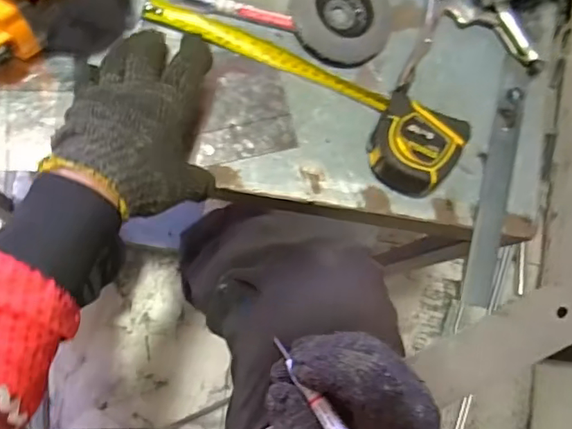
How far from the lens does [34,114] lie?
16.88 inches

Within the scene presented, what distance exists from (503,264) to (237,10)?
846 millimetres

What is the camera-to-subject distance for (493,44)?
529 millimetres

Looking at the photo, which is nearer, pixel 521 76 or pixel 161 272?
pixel 521 76

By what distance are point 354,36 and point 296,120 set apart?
0.303ft

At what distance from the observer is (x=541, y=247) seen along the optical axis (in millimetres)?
1132

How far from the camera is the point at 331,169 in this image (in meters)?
0.47

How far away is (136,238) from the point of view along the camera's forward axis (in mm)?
806

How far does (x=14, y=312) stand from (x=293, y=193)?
0.27 meters

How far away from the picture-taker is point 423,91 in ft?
1.69

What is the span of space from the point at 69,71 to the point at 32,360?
27.3 cm

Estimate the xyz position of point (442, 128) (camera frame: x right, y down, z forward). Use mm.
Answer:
(126, -67, 461)

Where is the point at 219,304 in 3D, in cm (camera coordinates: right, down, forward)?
(-6.0, 8.1, 44.4)

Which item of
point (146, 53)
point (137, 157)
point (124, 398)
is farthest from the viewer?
point (124, 398)

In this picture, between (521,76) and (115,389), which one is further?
(115,389)

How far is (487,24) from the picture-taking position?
522 millimetres

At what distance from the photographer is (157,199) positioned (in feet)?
1.16

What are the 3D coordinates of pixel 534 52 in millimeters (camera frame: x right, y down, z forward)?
(214, -137, 511)

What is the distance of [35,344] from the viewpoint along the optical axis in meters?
0.27

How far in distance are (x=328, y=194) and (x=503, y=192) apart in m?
0.16

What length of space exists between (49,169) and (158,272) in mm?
649

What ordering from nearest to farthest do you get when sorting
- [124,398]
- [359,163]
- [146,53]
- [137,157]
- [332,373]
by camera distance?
[332,373] < [137,157] < [146,53] < [359,163] < [124,398]

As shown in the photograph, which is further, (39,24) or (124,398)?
(124,398)
